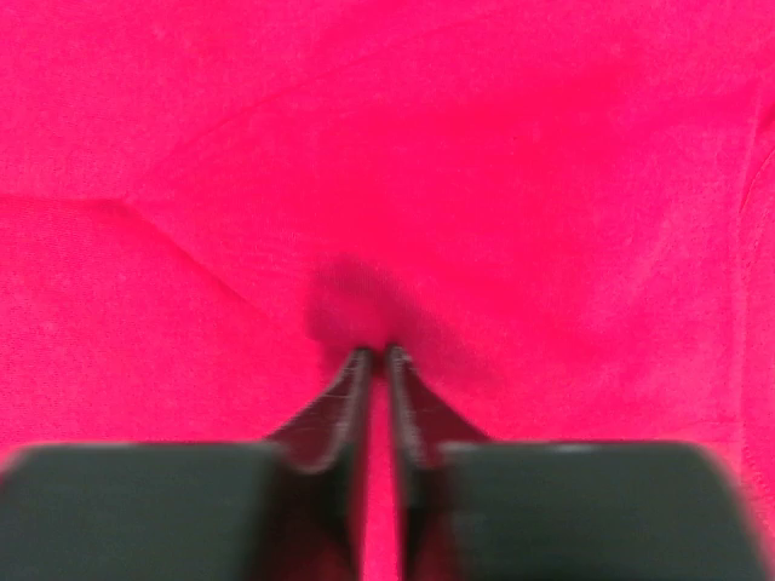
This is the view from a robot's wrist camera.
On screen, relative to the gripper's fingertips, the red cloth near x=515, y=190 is higher.
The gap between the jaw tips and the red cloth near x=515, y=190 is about 2.7 in.
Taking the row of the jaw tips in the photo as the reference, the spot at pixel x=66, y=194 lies above it.
